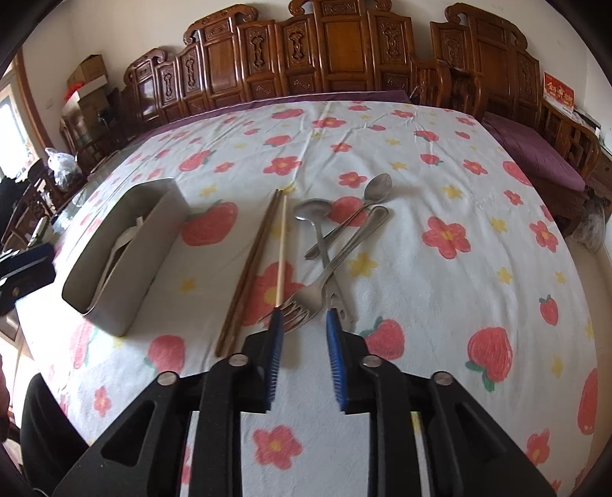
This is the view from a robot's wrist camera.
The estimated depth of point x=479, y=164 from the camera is 29 centimetres.
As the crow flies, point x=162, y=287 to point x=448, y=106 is 80 centimetres.
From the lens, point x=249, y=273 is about 22 centimetres away.
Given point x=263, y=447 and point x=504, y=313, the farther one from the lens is point x=504, y=313.
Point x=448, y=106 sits 52 centimetres from the camera.
